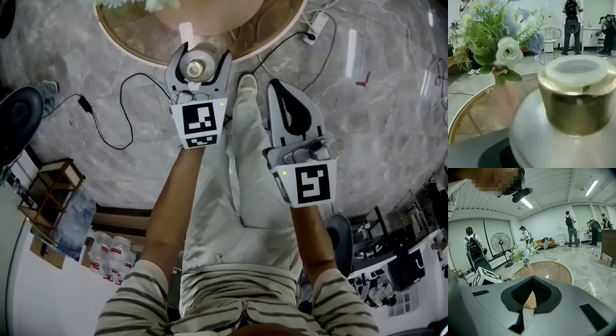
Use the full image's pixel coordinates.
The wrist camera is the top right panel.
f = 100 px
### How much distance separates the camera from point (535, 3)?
From the viewpoint of this photo, point (535, 3) is 2.708 m away.

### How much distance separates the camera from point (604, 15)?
From the viewpoint of this photo, point (604, 15) is 2.816 m away.

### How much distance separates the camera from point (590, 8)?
From the viewpoint of this photo, point (590, 8) is 2.753 m away.

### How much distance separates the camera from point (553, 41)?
From the viewpoint of this photo, point (553, 41) is 1.992 m away.

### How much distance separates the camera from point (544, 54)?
From the viewpoint of this photo, point (544, 54) is 2.862 m away.

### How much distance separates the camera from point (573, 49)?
From the viewpoint of this photo, point (573, 49) is 3.138 m away.

